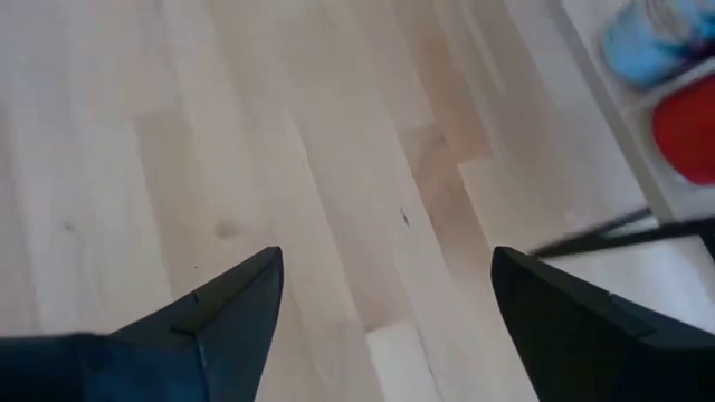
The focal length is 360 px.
pixel (251, 28) behind pixel (545, 347) (depth)	0.286 meters.
pixel (217, 266) depth from viewpoint	0.307 meters.
proximity winner pixel (304, 94) vs pixel (675, 113)	Pixel (675, 113).
depth at pixel (306, 176)	0.339 meters.
pixel (327, 121) depth (from camera)	0.357 meters.
